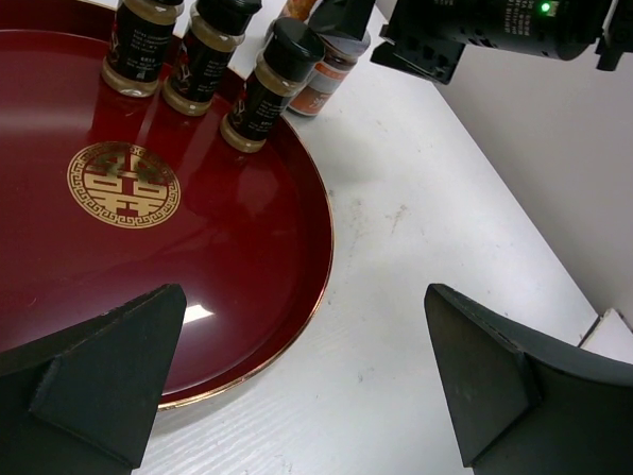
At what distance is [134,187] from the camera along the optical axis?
276mm

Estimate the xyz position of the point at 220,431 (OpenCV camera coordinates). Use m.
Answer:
(-0.054, 0.109, 0.229)

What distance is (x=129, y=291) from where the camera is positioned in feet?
0.79

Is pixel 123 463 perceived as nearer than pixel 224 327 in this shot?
Yes

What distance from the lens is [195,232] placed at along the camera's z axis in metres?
0.28

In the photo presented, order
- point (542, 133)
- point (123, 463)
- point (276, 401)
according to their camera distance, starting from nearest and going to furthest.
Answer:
point (123, 463)
point (276, 401)
point (542, 133)

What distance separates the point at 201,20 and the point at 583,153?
1.885 ft

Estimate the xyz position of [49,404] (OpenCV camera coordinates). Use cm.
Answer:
(-5.0, 3.1, 7.6)

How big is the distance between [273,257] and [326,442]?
0.434 feet

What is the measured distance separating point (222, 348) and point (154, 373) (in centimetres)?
13.2

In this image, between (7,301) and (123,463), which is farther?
(7,301)

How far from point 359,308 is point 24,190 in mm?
242

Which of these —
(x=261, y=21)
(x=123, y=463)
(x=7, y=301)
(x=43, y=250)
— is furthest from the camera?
(x=261, y=21)

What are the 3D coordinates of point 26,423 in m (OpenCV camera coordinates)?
(-0.050, 0.032, 0.070)

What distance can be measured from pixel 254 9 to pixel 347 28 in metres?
0.07

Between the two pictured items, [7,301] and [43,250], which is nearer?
[7,301]

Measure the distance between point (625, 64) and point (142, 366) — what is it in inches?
27.34

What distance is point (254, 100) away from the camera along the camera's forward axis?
313mm

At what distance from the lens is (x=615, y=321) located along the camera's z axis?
0.59m

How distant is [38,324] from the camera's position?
206mm

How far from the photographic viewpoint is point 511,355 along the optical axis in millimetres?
84

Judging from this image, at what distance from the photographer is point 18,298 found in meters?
0.21

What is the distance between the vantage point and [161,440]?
21.1 centimetres
